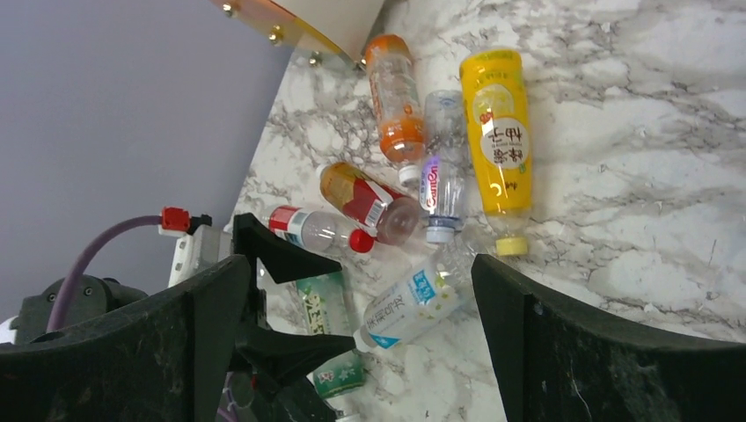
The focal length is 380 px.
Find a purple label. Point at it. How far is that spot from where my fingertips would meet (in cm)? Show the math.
Where the fingertips would meet: pixel (358, 260), depth ≈ 14.9 cm
Purple label: pixel (428, 180), depth ≈ 43.3 cm
Forward = object depth - fingertip depth = 43.3 - 14.9 = 28.4 cm
Right of the fingertips ≈ 6.7 cm
Down from the fingertips ≈ -5.6 cm
Straight-line distance = √(forward² + right² + down²) = √(28.4² + 6.7² + (-5.6)²) = 29.7 cm
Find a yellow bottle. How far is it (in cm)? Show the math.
Location: (495, 101)
Opposite edges: (489, 50), (514, 254)
Span in pixels = √((514 - 489)² + (254 - 50)²) = 206 px
Real span ≈ 21.2 cm
Distance = focal length · real span / span in pixels = 380 · 21.2 / 206 = 39.1 cm
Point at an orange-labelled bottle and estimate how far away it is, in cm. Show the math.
Location: (390, 61)
Opposite edges: (376, 114), (420, 106)
Span in pixels = √((420 - 376)² + (114 - 106)²) = 45 px
Real span ≈ 5.8 cm
Distance = focal length · real span / span in pixels = 380 · 5.8 / 45 = 49.0 cm
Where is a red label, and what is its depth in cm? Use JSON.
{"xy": [281, 215], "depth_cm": 59.9}
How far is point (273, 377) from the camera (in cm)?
33.0
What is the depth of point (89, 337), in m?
0.072
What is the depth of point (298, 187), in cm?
68.8
